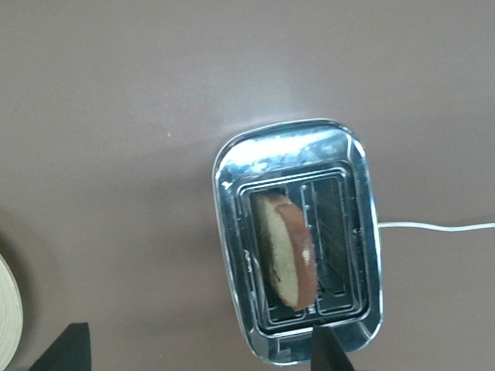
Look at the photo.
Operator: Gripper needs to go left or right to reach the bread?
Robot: Right
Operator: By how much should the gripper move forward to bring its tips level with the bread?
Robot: Around 17.0 centimetres
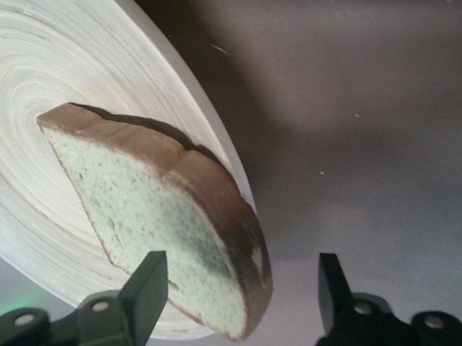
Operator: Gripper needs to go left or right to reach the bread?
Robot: Left
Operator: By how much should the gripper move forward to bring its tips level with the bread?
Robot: Around 0.6 centimetres
